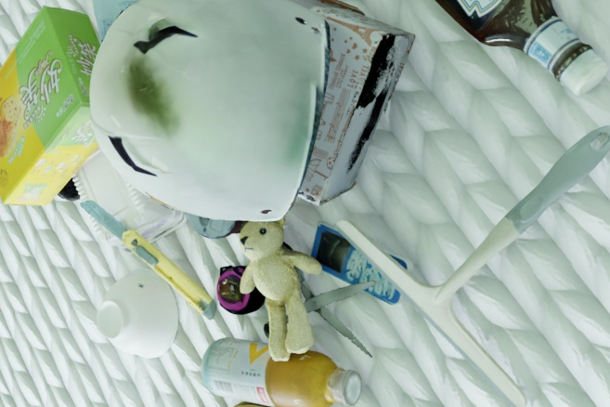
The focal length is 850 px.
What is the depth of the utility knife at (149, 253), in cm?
104.4
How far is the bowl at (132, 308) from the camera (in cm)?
109.2
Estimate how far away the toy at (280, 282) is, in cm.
90.1
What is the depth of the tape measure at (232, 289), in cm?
98.4
